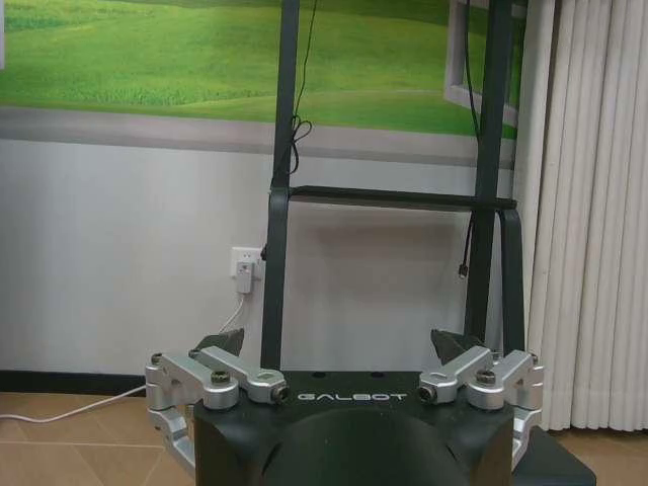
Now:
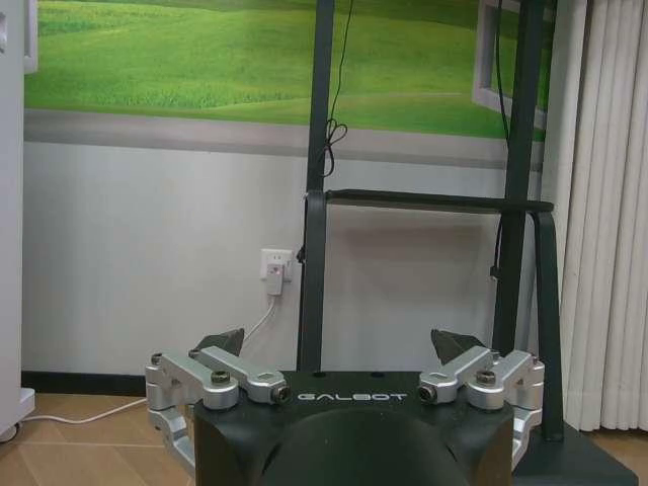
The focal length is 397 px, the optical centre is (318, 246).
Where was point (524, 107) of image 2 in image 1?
[493, 105]
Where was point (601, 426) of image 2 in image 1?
[572, 426]
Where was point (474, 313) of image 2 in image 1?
[446, 312]
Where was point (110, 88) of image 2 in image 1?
[78, 85]
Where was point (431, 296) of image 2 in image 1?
[403, 294]
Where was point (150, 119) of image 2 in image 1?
[118, 117]
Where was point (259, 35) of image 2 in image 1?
[228, 33]
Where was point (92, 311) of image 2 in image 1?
[61, 309]
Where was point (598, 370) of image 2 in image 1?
[568, 369]
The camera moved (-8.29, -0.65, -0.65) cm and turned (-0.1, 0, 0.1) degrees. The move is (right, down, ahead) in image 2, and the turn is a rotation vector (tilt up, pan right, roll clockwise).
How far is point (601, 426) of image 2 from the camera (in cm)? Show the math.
Match in image 1: (572, 426)
Lens distortion: small
Without the rotation = (572, 426) rotated by (0.1, 0, -0.1) degrees = (572, 425)
Disparity in x = 572 - 601 = -29 px
Pixels from centre = 572 - 318 = 254 px
Depth = (focal length * move right - pixels from centre * move ahead) / disparity = (397 * (-8.29) - 254 * (-0.65)) / (-29) = (-3291.13 - (-165.1)) / (-29) = -3126.03 / (-29) = 107.8 cm
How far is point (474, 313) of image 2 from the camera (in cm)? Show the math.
Match in image 1: (446, 312)
Lens distortion: small
Without the rotation = (446, 312) rotated by (0.1, 0, -0.1) degrees = (446, 311)
Disparity in x = 446 - 474 = -28 px
Pixels from centre = 446 - 318 = 128 px
Depth = (focal length * move right - pixels from centre * move ahead) / disparity = (397 * (-8.29) - 128 * (-0.65)) / (-28) = (-3291.13 - (-83.2)) / (-28) = -3207.93 / (-28) = 114.6 cm
